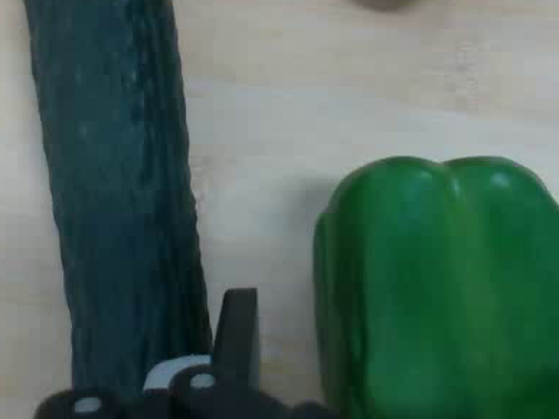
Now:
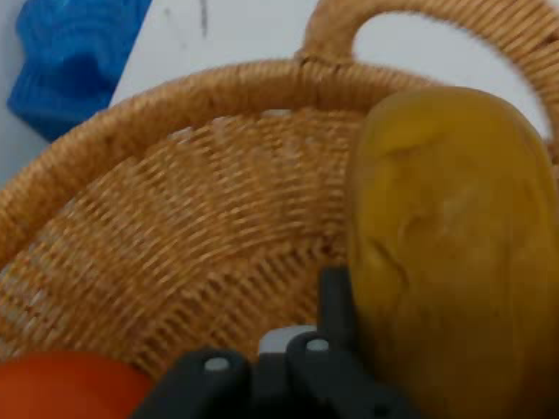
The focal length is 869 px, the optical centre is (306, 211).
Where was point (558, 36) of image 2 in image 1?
out of view
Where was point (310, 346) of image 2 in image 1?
on the gripper
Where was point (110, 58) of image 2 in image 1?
out of view
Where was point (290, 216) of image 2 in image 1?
out of view
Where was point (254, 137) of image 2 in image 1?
out of view
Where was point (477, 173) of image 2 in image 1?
out of view
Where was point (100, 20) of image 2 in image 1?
out of view
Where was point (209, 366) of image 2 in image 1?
on the gripper
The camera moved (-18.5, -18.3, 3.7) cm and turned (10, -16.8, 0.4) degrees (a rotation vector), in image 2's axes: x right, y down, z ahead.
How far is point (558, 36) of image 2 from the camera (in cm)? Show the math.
In image 1: out of view, so can't triangulate
Estimated depth ≈ 23.6 cm
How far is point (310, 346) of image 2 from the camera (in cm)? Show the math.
In image 1: it moves with the camera, so can't triangulate
Estimated depth ≈ 15.0 cm
